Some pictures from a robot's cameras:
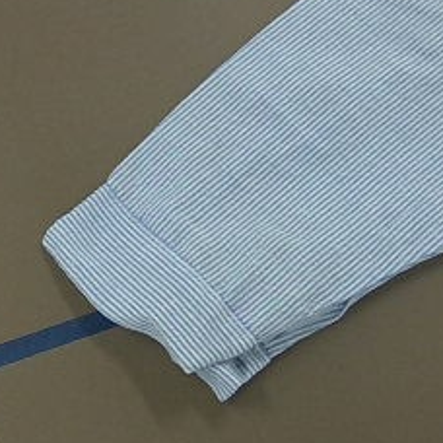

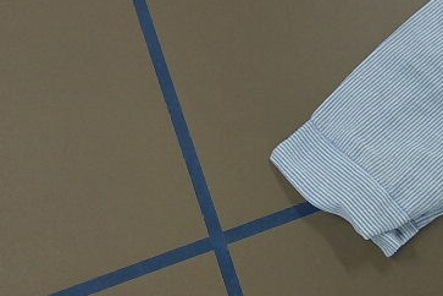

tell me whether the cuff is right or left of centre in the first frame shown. left
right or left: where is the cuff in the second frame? right
